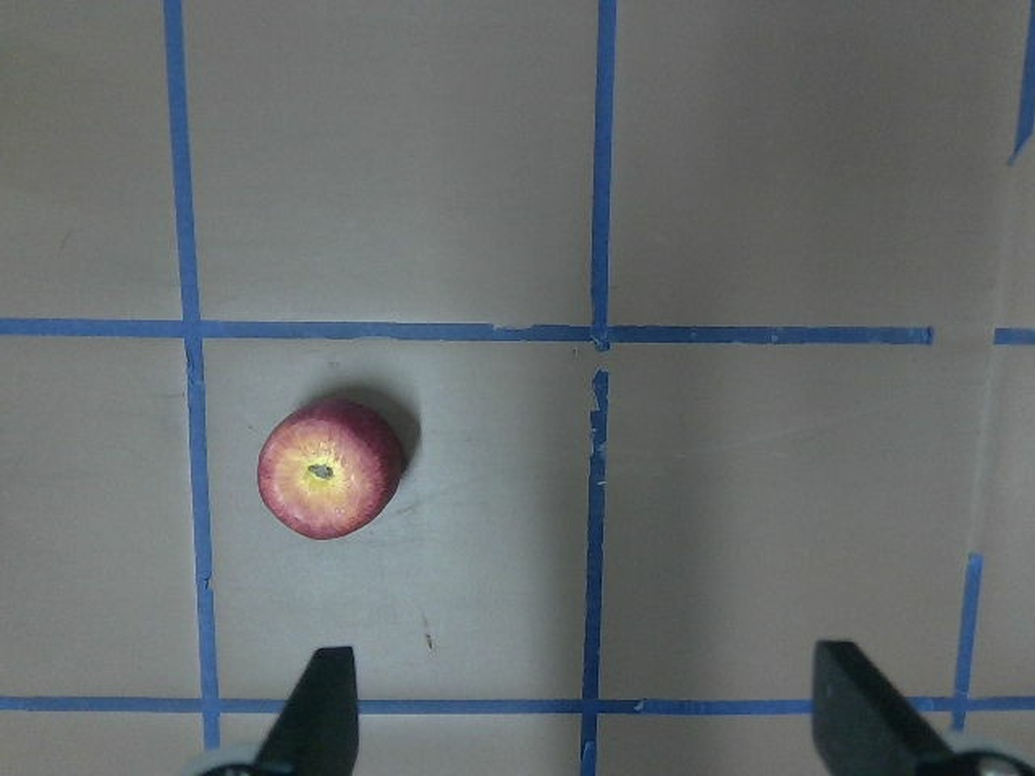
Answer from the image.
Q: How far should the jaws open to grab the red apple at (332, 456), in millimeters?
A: 75 mm
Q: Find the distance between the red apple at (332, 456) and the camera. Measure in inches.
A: 15.4 in
